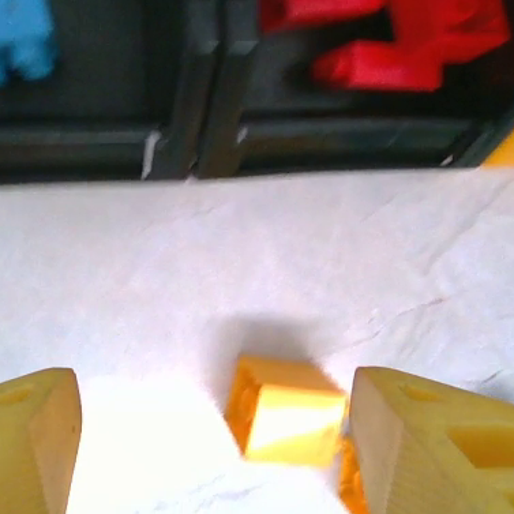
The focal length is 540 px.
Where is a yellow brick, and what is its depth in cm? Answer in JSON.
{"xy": [286, 412], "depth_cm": 21.1}
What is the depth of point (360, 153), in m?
0.201
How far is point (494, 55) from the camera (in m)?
0.196
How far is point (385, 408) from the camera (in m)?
0.077
